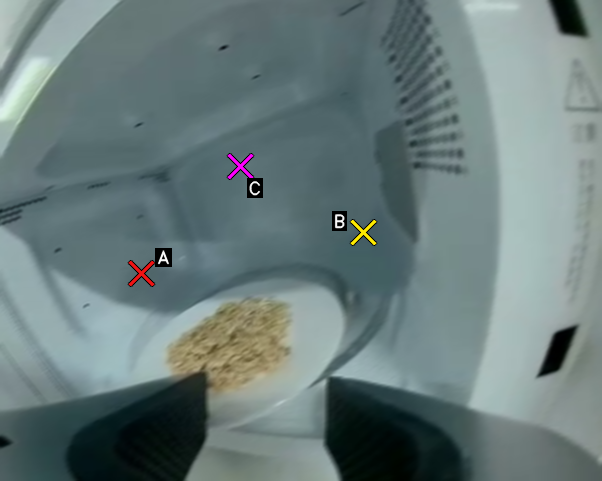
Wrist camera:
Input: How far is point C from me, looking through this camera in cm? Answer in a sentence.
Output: Point C is at a depth of 30.9 centimeters.
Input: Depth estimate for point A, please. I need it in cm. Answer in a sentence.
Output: Judging by eye, point A is 26.8 centimeters from the camera.
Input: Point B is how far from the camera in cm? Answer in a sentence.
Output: Point B appears at a camera distance of 29.4 centimeters.
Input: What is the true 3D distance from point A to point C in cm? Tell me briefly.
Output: Straight-line distance, point A to point C: 19.5 centimeters.
